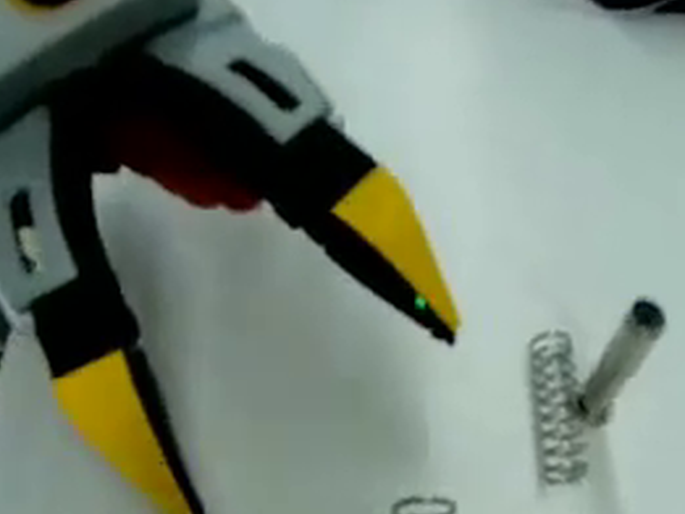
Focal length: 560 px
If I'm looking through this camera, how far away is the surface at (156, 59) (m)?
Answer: About 0.153 metres
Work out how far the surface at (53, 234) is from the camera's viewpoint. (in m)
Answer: About 0.134 metres
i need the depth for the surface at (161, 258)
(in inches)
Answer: About 9.6 inches
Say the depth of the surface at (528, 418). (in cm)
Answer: About 17.6 centimetres
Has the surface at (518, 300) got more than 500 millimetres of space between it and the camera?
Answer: Nope
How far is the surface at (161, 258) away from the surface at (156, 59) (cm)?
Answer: About 11.1 centimetres
